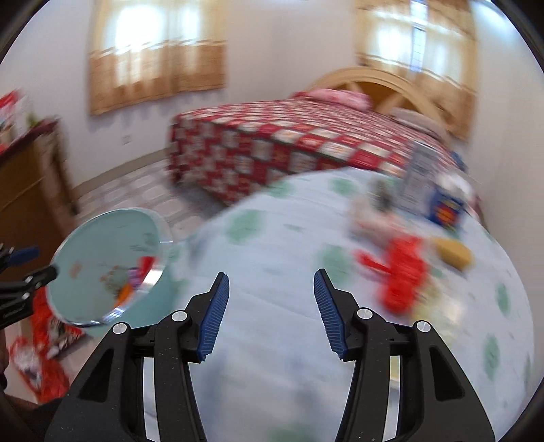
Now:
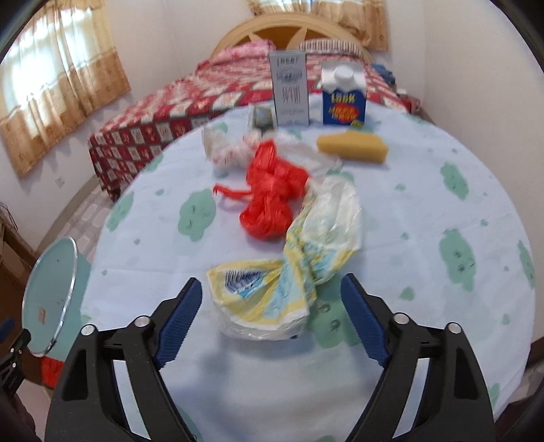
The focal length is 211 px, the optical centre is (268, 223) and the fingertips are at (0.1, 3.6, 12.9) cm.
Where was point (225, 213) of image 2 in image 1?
[362, 278]
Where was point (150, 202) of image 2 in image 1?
[285, 233]
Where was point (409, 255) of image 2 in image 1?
[467, 347]
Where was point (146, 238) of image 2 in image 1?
[283, 273]
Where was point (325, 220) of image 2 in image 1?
[438, 310]
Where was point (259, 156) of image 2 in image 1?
[407, 245]
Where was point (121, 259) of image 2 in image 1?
[256, 285]
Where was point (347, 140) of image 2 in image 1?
[453, 248]
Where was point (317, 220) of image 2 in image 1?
[434, 310]
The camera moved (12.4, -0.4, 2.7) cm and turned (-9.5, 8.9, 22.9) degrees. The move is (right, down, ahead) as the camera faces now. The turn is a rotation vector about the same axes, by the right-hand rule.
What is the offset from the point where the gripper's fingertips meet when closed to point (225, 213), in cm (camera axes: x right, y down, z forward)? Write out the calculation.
Match in image 1: (362, 278)
Lens distortion: too large to triangulate
Depth ~ 21.0 cm
Right of the camera = (x - centre x) * depth / focal length = (225 - 268) * 21.0 / 211 = -4.3 cm
Down from the camera = (y - centre y) * depth / focal length = (213 - 223) * 21.0 / 211 = -1.0 cm
From the fingertips = (right, down, depth) - fingertips = (-4.3, -1.0, 21.0) - (0.1, 3.6, 12.9) = (-4.4, -4.6, 8.1) cm
Would the fingertips close on that exact spot? no
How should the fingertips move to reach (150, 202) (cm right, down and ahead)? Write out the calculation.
Match in image 1: (285, 233)
Lens distortion: too large to triangulate
Depth ~ 23.2 cm
Right of the camera ~ -14.8 cm
Down from the camera ~ -2.6 cm
From the fingertips = (right, down, depth) - fingertips = (-14.8, -2.6, 23.2) - (0.1, 3.6, 12.9) = (-14.9, -6.2, 10.3) cm
Would the fingertips close on that exact spot? no
